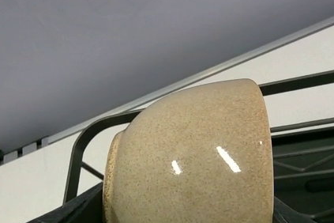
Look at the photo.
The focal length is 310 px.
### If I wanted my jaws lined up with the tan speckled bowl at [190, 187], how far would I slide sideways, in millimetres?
6 to the right

